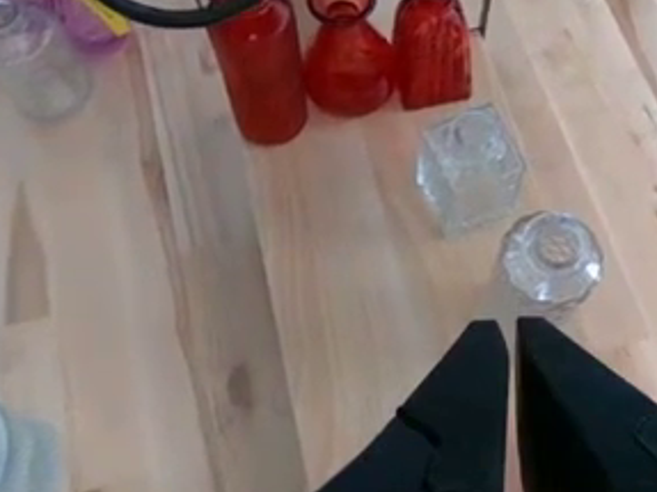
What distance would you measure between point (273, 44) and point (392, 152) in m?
0.121

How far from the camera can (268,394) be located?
52.1cm

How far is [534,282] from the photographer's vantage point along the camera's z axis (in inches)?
14.17

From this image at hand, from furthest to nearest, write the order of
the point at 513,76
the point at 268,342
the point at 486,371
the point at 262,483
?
1. the point at 513,76
2. the point at 268,342
3. the point at 262,483
4. the point at 486,371

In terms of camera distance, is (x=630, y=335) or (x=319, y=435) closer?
(x=319, y=435)

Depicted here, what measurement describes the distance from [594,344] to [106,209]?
374 millimetres

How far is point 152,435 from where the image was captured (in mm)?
518

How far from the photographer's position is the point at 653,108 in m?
0.580

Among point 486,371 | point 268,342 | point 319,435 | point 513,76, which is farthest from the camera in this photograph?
point 513,76

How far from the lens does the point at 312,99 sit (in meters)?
0.537

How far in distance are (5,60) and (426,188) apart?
1.021ft

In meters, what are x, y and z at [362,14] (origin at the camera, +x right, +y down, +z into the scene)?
(0.023, -0.145, 0.465)

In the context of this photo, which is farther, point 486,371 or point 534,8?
point 534,8

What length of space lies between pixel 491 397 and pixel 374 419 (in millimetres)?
398

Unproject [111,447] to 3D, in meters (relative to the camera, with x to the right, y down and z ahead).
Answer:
(-0.140, 0.132, 0.518)

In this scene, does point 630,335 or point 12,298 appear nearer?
point 630,335

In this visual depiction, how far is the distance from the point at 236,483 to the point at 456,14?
33.8cm

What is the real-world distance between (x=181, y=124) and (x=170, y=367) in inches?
7.68

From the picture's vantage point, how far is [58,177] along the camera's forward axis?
602 mm

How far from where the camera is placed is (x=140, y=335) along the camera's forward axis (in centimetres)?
54.7

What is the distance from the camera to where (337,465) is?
456 mm

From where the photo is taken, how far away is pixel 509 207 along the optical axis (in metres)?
0.486

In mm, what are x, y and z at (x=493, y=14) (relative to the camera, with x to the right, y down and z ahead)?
(144, -202, 629)
